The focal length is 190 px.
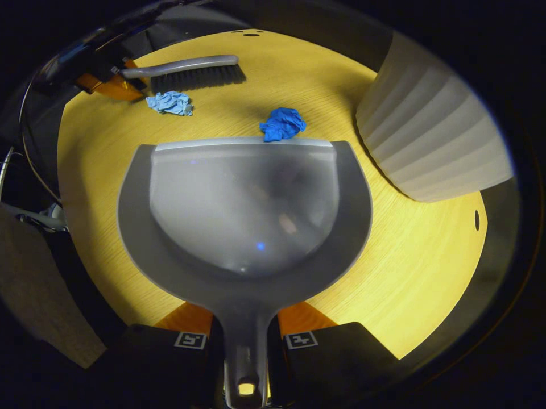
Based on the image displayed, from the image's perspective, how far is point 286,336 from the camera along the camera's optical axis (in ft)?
0.22

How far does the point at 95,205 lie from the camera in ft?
0.48

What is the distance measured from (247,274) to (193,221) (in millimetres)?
68

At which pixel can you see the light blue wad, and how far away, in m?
(169, 104), 0.159 m

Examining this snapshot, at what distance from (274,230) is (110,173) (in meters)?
0.22

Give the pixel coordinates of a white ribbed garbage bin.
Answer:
(431, 137)

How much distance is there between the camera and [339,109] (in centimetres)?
19.8

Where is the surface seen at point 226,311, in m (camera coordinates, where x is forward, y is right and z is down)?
(0.091, -0.026, 0.075)

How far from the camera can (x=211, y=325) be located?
2.99 inches

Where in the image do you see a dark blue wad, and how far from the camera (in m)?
(282,123), 0.152 m

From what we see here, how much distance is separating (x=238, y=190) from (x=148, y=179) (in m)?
0.09

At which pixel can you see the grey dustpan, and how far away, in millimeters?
[244,210], 150 millimeters

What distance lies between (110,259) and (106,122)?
254 mm

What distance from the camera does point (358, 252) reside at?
11.6 centimetres

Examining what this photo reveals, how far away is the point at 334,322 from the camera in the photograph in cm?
8.0

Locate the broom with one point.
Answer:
[187, 71]

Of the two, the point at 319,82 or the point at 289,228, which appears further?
the point at 319,82

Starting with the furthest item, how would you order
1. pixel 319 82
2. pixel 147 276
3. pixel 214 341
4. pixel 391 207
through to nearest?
1. pixel 319 82
2. pixel 391 207
3. pixel 147 276
4. pixel 214 341

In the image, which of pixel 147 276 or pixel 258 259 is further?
pixel 258 259

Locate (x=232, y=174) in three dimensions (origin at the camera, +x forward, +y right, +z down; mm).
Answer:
(154, -35, -30)

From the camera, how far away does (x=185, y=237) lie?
13.7cm

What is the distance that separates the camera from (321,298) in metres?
0.14
